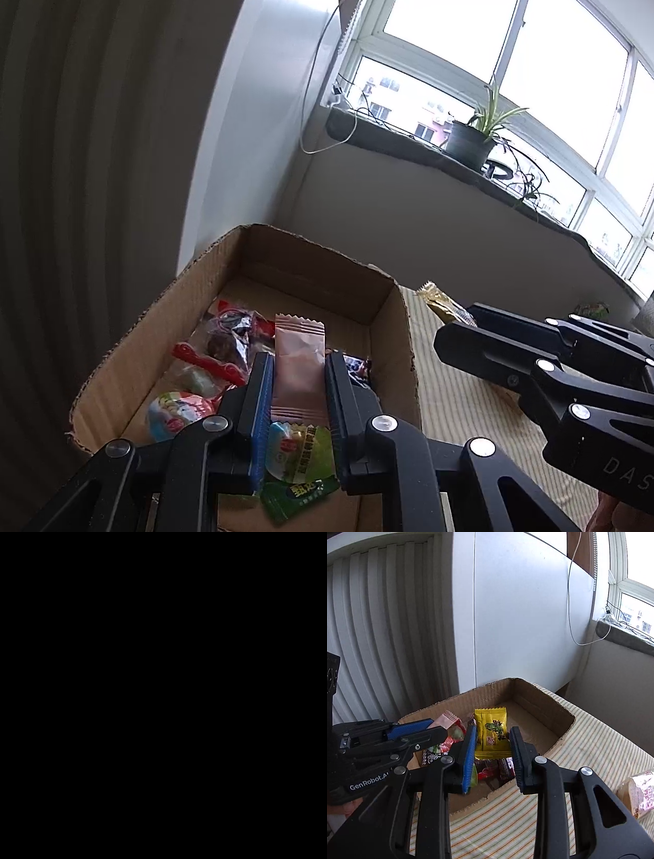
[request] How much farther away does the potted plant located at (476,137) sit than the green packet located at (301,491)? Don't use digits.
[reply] Six hundred thirty-five millimetres
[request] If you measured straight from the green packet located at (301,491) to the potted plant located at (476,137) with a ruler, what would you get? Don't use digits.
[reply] Nine hundred eleven millimetres
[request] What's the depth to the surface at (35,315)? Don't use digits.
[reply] One hundred ninety-nine millimetres
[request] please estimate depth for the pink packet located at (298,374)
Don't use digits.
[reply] One hundred seventeen millimetres
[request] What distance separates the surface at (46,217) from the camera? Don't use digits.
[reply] One hundred seventy-nine millimetres
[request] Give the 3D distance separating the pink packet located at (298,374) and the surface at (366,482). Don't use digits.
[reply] Fifty-nine millimetres
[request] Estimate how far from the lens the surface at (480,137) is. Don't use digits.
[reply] Seven hundred eighty-three millimetres
